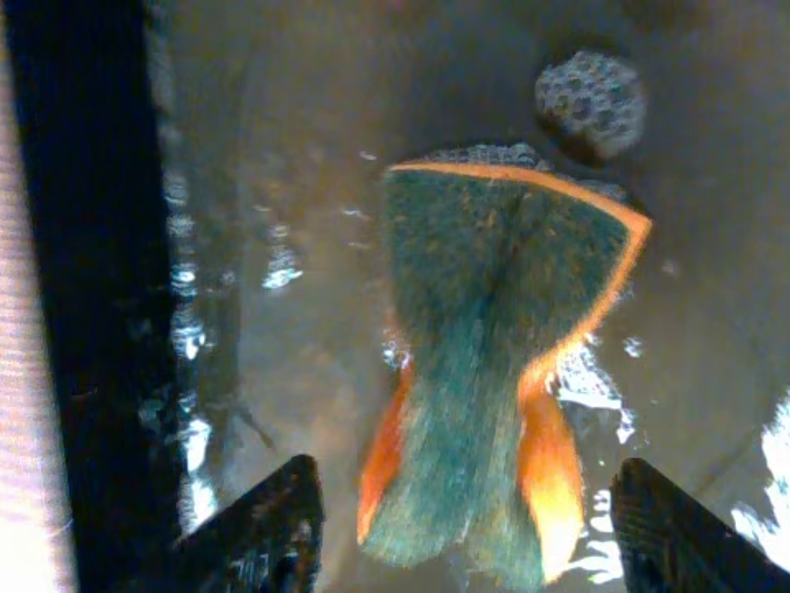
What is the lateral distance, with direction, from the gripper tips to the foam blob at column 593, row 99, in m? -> I'd say 0.030 m right.
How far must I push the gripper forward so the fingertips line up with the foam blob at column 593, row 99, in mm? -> 60 mm ahead.
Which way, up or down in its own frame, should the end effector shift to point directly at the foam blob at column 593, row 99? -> You'd move up.
